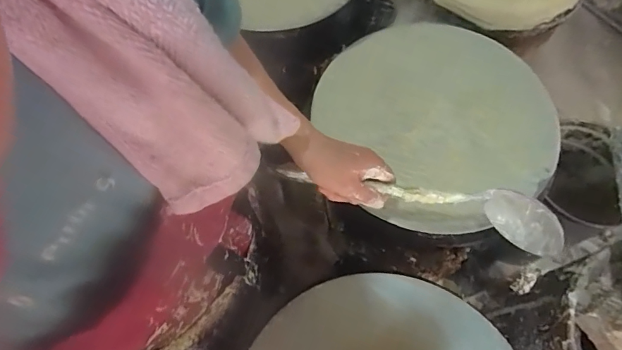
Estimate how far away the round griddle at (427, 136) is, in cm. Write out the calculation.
Edge pixels: (310, 120), (559, 120)
True size ≈ 40.6 cm
Apparent size = 559 − 310 = 249 px
Focal length ≈ 430 px
Distance = focal length × true size ÷ apparent size = 430 × 40.6 ÷ 249 = 70.1 cm
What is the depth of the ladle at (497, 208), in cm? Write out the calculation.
Edge pixels: (278, 165), (561, 254)
True size ≈ 34.6 cm
Apparent size = √((561 − 278)² + (254 − 165)²) = 297 px
Distance = focal length × true size ÷ apparent size = 430 × 34.6 ÷ 297 = 50.1 cm
